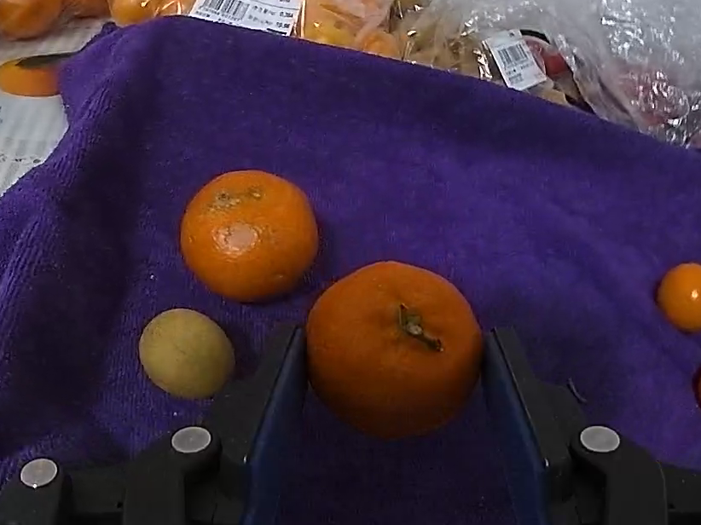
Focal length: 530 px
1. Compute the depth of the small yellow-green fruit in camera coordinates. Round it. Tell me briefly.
Approximately 5 inches.
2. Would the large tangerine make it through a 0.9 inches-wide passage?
No.
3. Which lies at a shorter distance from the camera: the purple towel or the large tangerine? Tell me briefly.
That would be the large tangerine.
